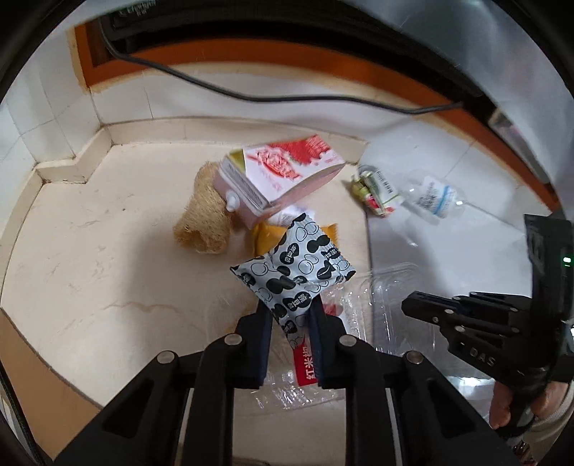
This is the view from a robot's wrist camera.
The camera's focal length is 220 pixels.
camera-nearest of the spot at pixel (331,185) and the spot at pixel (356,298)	spot at pixel (356,298)
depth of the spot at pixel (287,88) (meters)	0.195
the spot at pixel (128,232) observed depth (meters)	0.196
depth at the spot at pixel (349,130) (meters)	0.238
